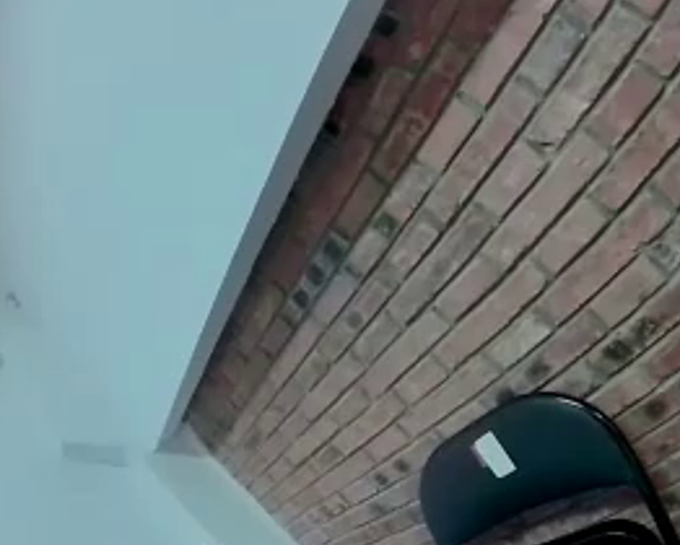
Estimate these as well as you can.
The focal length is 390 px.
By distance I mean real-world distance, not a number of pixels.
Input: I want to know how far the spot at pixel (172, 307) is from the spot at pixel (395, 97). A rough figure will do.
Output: approximately 23 in
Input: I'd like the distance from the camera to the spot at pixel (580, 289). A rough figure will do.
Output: approximately 22 in
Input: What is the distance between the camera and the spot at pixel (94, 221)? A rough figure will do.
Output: approximately 32 in
